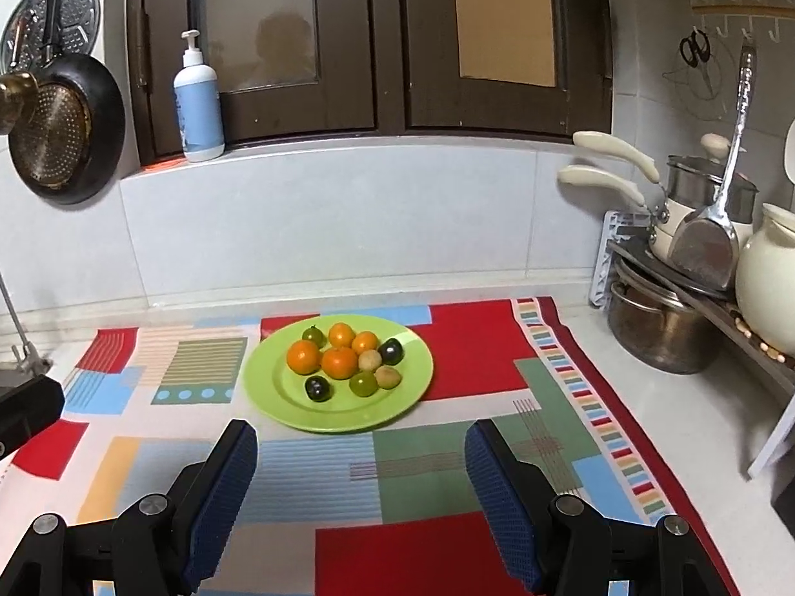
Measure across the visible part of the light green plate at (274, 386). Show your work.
True size ≈ 21.6 cm
Edges: (242, 377), (432, 371)
Apparent size = sqrt((432 - 242)^2 + (377 - 371)^2) = 190 px
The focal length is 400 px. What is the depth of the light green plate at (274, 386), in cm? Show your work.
Depth = focal length * true size / apparent size = 400 * 21.6 / 190 = 45.5 cm
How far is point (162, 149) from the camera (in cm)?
50.1
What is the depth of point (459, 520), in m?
0.29
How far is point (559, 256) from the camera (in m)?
0.56
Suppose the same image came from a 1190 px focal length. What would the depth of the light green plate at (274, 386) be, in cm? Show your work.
Depth = focal length * true size / apparent size = 1190 * 21.6 / 190 = 135.3 cm
